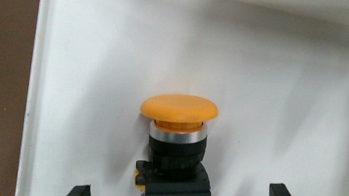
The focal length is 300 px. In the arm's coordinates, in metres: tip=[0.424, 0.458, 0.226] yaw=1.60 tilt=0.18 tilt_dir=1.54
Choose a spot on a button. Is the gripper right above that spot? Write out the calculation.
Button: pixel (177, 172)
Spot straight below the gripper: (180, 189)
Gap right in the image ≈ -0.003 m
Gap up in the image ≈ 0.016 m
Image right, in the arm's axes = (cos(yaw), sin(yaw)) = (cos(1.60), sin(1.60)) = (-0.029, 1.000)
Image up, in the arm's axes = (-sin(yaw), cos(yaw)) = (-1.000, -0.029)
Move = gap right × image right + gap up × image up = -0.003 × (-0.029, 1.000) + 0.016 × (-1.000, -0.029) = (-0.016, -0.003) m
Goal = tip + move = (0.424, 0.458) + (-0.016, -0.003) = (0.408, 0.455) m
Length of the move = √((-0.016)² + (-0.003)²) = 0.016 m
Lined up (within 0.02 m)? 0.016 < 0.02, so yes
